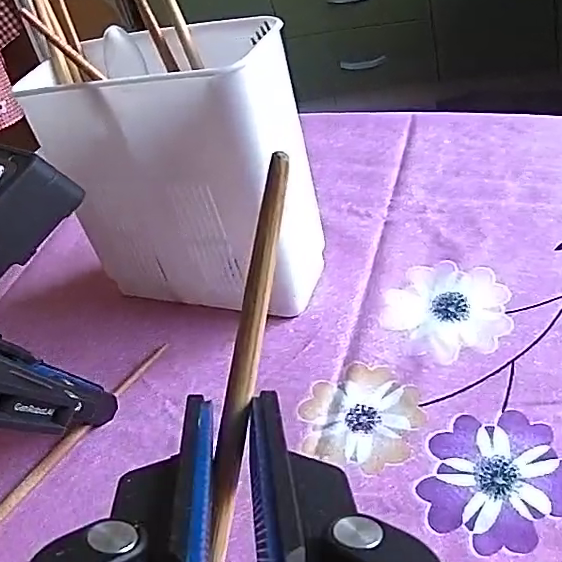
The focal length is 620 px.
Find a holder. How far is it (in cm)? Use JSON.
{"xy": [215, 208], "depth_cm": 30.8}
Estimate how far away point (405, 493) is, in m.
0.25
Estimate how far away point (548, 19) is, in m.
1.56
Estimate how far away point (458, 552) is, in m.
0.22
